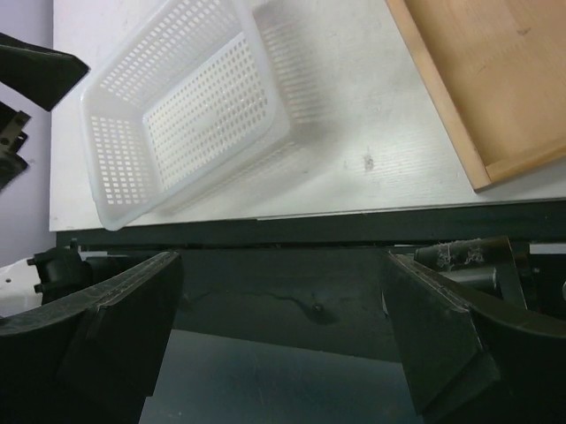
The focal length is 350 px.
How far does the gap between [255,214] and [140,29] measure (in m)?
0.320

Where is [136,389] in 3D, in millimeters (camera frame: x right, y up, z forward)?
(-46, -56, 109)

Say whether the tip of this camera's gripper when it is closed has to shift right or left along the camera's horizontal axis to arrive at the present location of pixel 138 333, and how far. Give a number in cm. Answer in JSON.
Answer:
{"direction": "left", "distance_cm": 4.2}

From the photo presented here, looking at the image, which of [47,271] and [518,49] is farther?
[47,271]

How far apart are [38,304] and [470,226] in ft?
1.953

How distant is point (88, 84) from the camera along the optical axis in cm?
57.0

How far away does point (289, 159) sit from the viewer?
48.8 cm

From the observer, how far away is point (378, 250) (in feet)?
1.387

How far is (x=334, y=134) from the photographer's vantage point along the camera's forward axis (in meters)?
0.455

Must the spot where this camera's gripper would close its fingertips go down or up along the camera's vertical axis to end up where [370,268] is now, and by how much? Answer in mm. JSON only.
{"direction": "down", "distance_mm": 52}

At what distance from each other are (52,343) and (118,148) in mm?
595

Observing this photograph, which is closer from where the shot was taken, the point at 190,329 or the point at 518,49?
the point at 518,49

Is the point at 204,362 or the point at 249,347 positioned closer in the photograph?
the point at 249,347

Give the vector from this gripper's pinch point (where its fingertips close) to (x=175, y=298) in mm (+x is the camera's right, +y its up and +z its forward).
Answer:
(-43, -19, 2)

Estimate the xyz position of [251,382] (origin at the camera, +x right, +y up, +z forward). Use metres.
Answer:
(-0.044, -0.251, 0.506)

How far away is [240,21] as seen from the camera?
0.408 meters

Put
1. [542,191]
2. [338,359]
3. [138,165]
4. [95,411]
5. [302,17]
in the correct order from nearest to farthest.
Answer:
[95,411] → [542,191] → [338,359] → [302,17] → [138,165]

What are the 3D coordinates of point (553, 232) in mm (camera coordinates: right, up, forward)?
(267, -22, 338)

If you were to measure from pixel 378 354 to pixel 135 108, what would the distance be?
22.37 inches

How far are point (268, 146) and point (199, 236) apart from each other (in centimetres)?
19.7

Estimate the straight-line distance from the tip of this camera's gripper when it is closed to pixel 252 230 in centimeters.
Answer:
37.5

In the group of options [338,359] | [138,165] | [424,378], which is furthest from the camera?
[138,165]

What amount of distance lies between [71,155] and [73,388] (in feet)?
2.785

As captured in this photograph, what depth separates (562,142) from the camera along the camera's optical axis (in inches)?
11.72

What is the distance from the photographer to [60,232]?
810mm

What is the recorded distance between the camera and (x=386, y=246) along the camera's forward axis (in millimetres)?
421

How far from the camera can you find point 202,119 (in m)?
0.570
